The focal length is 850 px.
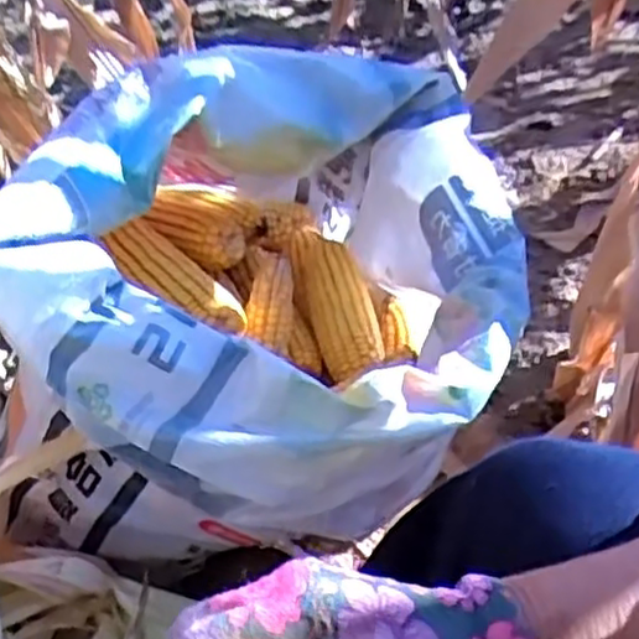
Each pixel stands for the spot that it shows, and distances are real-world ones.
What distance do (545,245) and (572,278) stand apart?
0.210ft

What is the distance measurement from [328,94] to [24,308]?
29.9 centimetres

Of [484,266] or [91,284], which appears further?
[484,266]

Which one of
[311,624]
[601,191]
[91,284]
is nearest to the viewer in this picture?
[311,624]

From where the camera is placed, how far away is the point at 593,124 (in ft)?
4.921

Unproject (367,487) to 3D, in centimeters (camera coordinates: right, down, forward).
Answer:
(3.3, 11.5, 57.8)

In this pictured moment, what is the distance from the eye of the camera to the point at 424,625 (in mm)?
287

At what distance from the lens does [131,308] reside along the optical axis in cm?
48.8

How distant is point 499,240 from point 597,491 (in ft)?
0.864

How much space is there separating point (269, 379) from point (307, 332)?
22.9 cm

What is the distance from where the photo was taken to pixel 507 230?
61.2 cm

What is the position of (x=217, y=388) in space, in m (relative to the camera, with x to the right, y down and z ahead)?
(-0.061, 0.041, 0.498)

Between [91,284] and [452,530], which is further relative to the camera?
[91,284]

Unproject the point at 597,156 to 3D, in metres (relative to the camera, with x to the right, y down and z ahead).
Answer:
(0.435, -0.251, 1.424)

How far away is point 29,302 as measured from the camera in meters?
0.465

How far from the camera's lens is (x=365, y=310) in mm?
707

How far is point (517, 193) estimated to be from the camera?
139.8cm

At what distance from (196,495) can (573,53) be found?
1.412m

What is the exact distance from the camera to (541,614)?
0.298 m

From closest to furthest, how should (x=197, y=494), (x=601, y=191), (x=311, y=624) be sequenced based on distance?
(x=311, y=624)
(x=197, y=494)
(x=601, y=191)

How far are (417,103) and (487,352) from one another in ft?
0.729

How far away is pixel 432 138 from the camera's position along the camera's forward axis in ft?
2.167

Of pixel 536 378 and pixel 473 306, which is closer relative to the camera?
pixel 473 306
